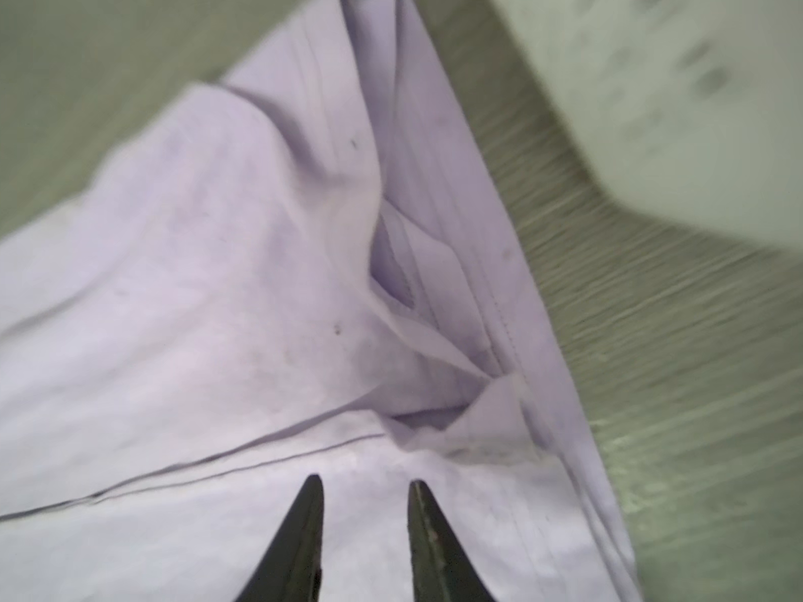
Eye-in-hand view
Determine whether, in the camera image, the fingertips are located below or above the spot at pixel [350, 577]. The fingertips appear above the spot at pixel [350, 577] in the camera image.
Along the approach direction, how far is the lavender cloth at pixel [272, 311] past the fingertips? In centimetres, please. Along the tool axis, the lavender cloth at pixel [272, 311] sits beyond the tool tip by 5.5 centimetres.
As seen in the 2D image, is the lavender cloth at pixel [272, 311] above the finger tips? Yes.
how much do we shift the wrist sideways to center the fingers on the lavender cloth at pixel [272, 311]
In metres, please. Lining my fingers up with the lavender cloth at pixel [272, 311] takes a sideways move of 0.036 metres to the left.
